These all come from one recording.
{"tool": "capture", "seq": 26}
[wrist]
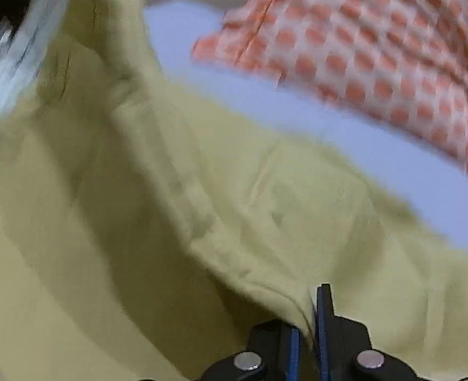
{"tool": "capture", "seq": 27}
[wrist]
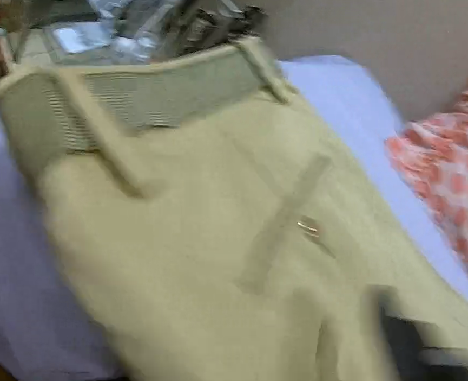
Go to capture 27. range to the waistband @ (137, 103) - 5 inches.
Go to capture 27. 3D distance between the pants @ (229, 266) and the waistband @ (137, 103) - 3 inches.
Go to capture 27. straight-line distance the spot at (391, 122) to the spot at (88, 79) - 18 inches.
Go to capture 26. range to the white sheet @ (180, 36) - 16 inches.
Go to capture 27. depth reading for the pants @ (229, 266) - 5 inches.
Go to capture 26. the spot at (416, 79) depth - 16 inches.
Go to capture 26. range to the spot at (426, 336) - 7 inches.
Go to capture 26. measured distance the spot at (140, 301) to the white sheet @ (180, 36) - 15 inches.
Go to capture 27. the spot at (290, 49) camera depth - 25 inches.
